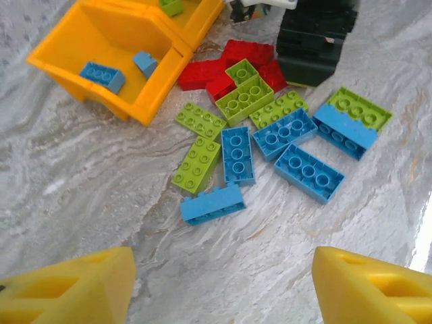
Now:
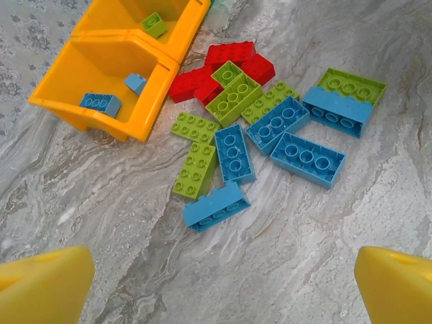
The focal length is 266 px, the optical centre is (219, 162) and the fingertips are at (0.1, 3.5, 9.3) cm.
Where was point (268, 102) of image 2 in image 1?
[278, 109]
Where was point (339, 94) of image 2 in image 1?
[348, 115]
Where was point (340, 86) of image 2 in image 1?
[349, 107]
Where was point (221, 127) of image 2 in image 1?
[227, 125]
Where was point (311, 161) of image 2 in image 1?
[312, 176]
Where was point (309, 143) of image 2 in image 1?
[313, 158]
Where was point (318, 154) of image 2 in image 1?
[319, 170]
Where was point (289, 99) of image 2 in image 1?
[299, 111]
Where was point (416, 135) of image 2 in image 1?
[410, 167]
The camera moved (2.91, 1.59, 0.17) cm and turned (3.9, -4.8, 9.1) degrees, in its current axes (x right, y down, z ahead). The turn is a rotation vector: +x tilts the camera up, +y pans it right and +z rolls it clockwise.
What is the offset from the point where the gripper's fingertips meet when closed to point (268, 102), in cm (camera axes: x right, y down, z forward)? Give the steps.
In image 1: (278, 109)
Lens distortion: small
Without the rotation = (278, 109) rotated by (-3.9, 4.8, -9.1) degrees = (293, 116)
Disparity in x = 293 - 268 = 25 px
Pixels from centre = 293 - 219 = 74 px
Depth = (focal length × move right - pixels from centre × move ahead) / disparity = (266 × 2.91 - 74 × 0.17) / 25 = (774.06 - 12.58) / 25 = 761.48 / 25 = 30.5 cm
Right of the camera = (x - centre x) × depth / focal length = (268 - 219) × 30.5 / 266 = 5.6 cm
Down from the camera = (y - centre y) × depth / focal length = (102 - 162) × 30.5 / 266 = -6.9 cm
From the fingertips = (right, down, depth) - fingertips = (5.6, -6.9, 30.5) - (0.1, 3.5, 9.3) = (5.5, -10.4, 21.2) cm
If I closed now, would that point be between the fingertips? no
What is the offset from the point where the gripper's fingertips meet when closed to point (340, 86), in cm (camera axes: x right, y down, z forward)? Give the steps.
In image 1: (349, 107)
Lens distortion: small
Without the rotation = (349, 107) rotated by (-3.9, 4.8, -9.1) degrees = (366, 101)
Disparity in x = 366 - 340 = 26 px
Pixels from centre = 366 - 219 = 147 px
Depth = (focal length × move right - pixels from centre × move ahead) / disparity = (266 × 2.91 - 147 × 0.17) / 26 = (774.06 - 24.99) / 26 = 749.07 / 26 = 28.8 cm
Right of the camera ≈ 13.3 cm
Down from the camera ≈ -8.3 cm
From the fingertips = (right, down, depth) - fingertips = (13.3, -8.3, 28.8) - (0.1, 3.5, 9.3) = (13.2, -11.8, 19.5) cm
If I closed now, would that point be between the fingertips? no
